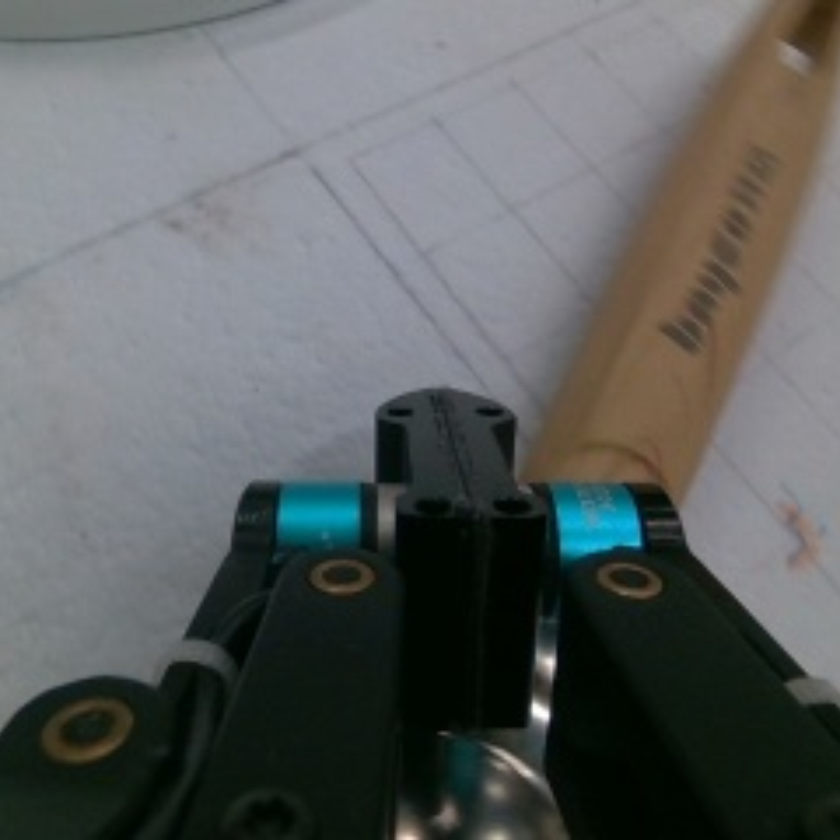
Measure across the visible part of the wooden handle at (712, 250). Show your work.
True size ≈ 2.4 cm
Endpoints: (644, 219), (771, 277)
Size in pixels = √((771 − 644)² + (277 − 219)²) = 140 px
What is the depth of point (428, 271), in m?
0.128
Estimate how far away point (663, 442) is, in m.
0.095
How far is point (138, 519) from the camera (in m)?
0.107
